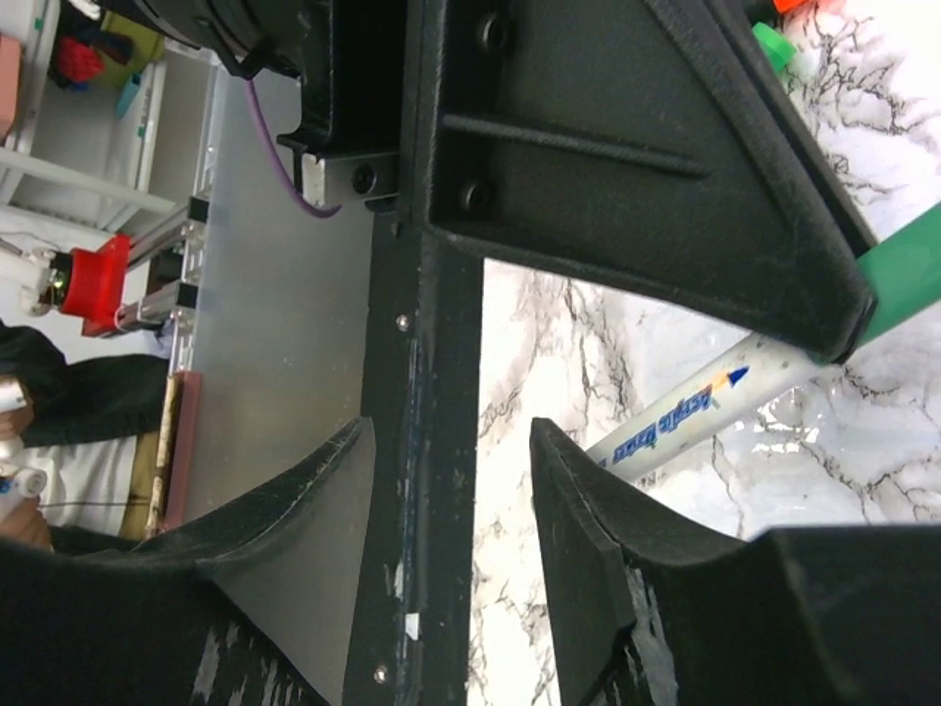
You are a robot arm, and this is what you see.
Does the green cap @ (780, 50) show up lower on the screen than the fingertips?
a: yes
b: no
b
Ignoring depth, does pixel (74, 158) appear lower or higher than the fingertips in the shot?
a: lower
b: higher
b
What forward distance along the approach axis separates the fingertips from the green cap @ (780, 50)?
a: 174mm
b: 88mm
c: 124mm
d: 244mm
a
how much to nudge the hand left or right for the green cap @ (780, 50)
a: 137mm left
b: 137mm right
b
